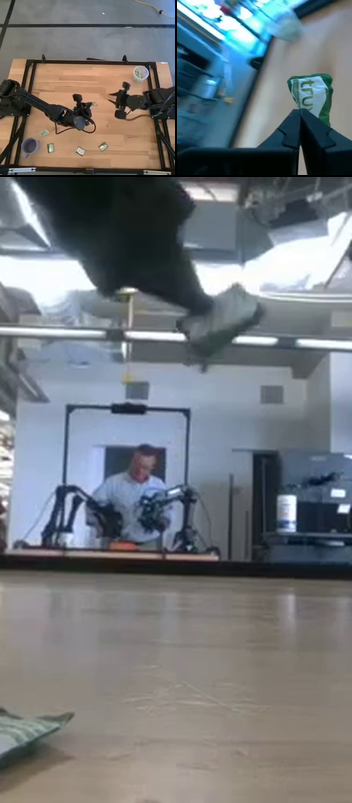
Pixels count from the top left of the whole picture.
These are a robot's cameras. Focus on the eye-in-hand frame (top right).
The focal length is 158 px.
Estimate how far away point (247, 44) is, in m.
3.26
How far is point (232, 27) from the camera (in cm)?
376.3
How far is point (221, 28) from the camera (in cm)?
371.8
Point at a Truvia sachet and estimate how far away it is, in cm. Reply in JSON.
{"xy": [312, 97], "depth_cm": 11.7}
